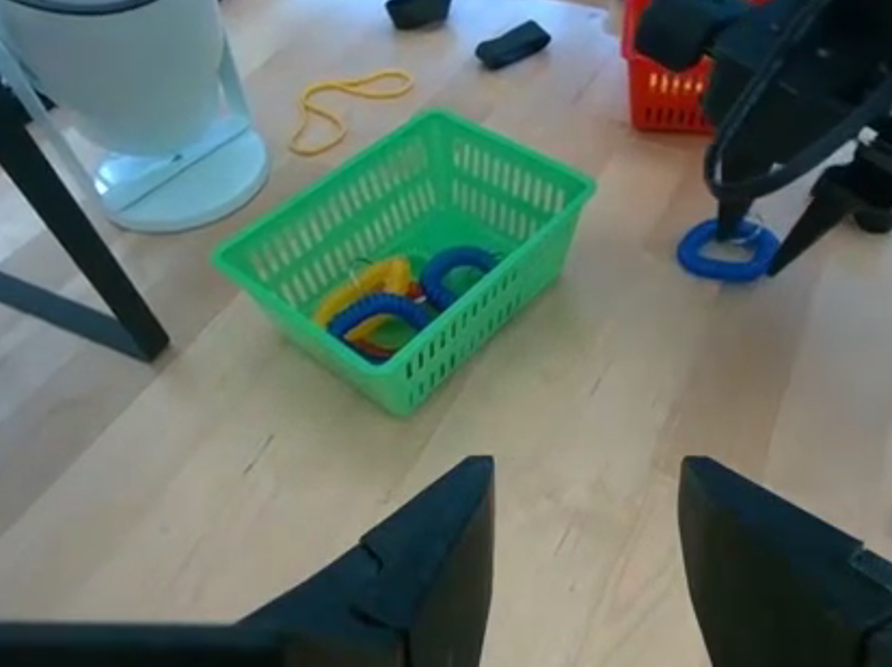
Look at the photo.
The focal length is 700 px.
How far forward of the tool tip is the white cup at pixel (115,70), along the tool axis?
=> Approx. 0.255 metres
How far forward of the tool tip is the red basket at pixel (668,100), along the tool axis?
=> Approx. 0.378 metres
Is the white cup at pixel (115,70) left or right of the gripper, and by how much?
=> Left: 0.201 metres
What left/right and up/down correction puts the red basket at pixel (668,100) dead ahead of the jaws?
=> Right: 0.082 metres; up: 0.064 metres
Does pointing the jaws straight at the white cup at pixel (115,70) require an upward or a downward shift in the gripper camera image?
=> Up
